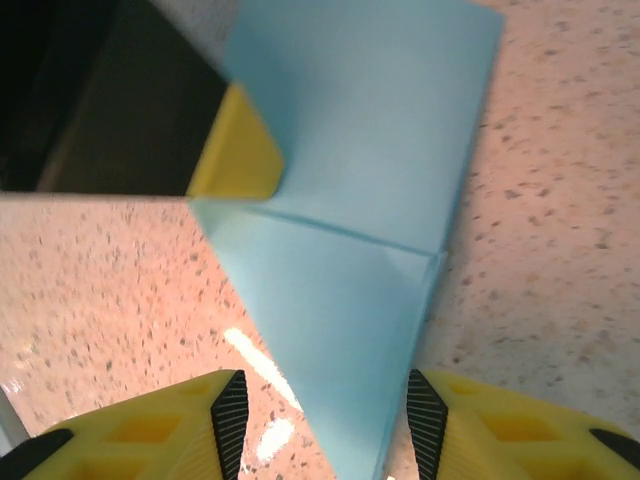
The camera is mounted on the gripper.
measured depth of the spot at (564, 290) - 12.6 cm.
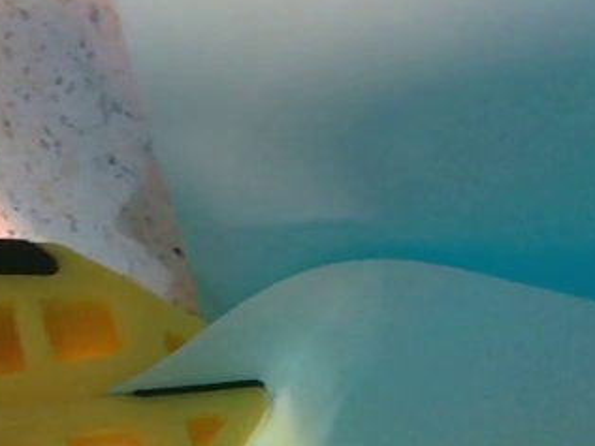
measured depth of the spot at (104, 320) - 10.5 cm.
